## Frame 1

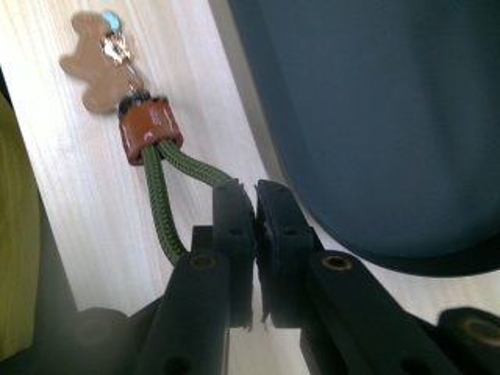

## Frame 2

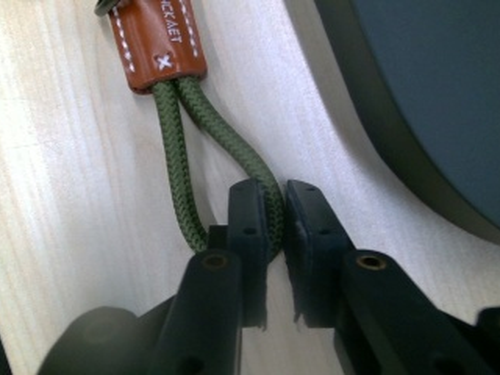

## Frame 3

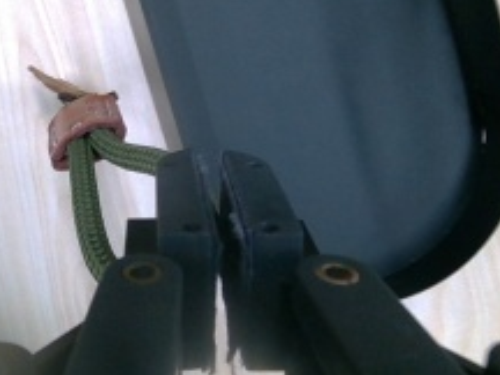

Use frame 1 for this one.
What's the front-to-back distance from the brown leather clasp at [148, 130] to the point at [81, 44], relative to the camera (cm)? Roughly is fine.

3 cm

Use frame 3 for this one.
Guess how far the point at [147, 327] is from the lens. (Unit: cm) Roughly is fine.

6 cm

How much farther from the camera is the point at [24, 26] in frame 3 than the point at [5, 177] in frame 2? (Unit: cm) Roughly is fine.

12 cm

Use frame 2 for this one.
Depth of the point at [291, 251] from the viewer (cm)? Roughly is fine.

9 cm

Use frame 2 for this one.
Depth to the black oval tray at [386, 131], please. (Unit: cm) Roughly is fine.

9 cm

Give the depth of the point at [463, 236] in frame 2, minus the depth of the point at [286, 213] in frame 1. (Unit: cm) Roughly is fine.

2 cm

